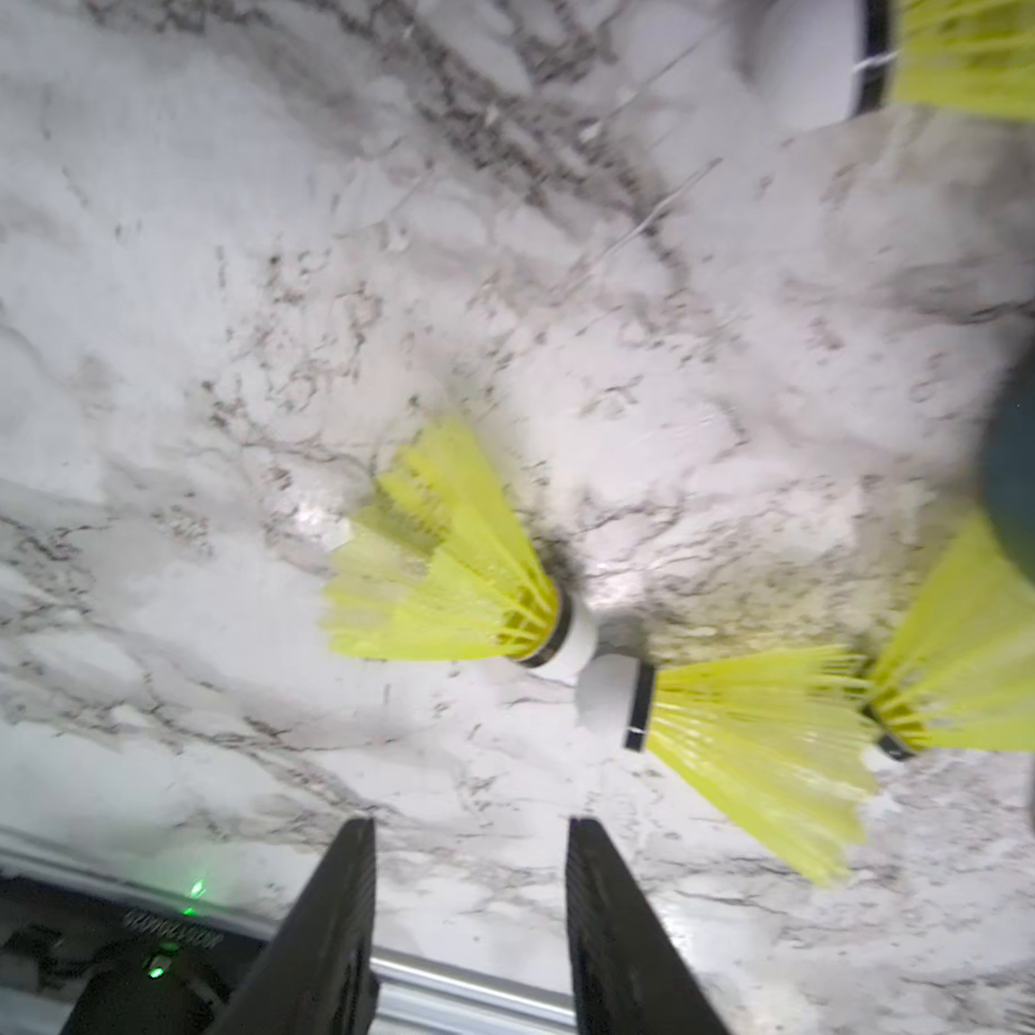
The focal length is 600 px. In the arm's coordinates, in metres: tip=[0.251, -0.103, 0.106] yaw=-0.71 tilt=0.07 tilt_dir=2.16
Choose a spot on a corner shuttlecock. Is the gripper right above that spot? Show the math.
Corner shuttlecock: pixel (439, 590)
Going straight down, the gripper lands at: (476, 591)
Gap right in the image ≈ -0.010 m
Gap up in the image ≈ 0.001 m
Image right, in the arm's axes = (cos(yaw), sin(yaw)) = (cos(-0.71), sin(-0.71)) = (0.758, -0.652)
Image up, in the arm's axes = (-sin(yaw), cos(yaw)) = (0.652, 0.758)
Move = gap right * image right + gap up * image up = -0.010 * (0.758, -0.652) + 0.001 * (0.652, 0.758) = (-0.007, 0.007) m
Goal = tip + move = (0.251, -0.103) + (-0.007, 0.007) = (0.244, -0.096) m
Length of the move = sqrt((-0.007)^2 + 0.007^2) = 0.010 m
Lined up (within 0.02 m)? 0.010 < 0.02, so yes
